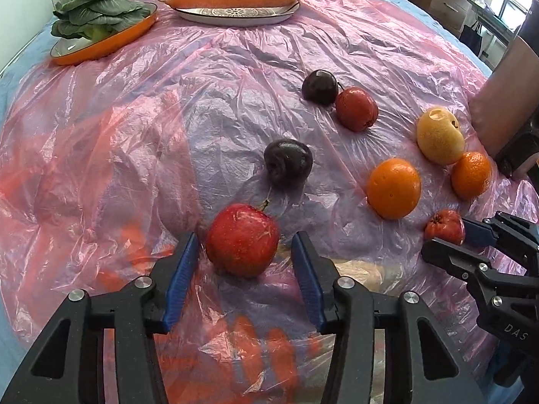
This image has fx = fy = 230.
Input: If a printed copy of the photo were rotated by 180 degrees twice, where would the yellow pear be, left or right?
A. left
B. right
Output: B. right
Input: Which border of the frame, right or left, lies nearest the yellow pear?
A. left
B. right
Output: B. right
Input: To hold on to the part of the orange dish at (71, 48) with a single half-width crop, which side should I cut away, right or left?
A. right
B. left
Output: A. right
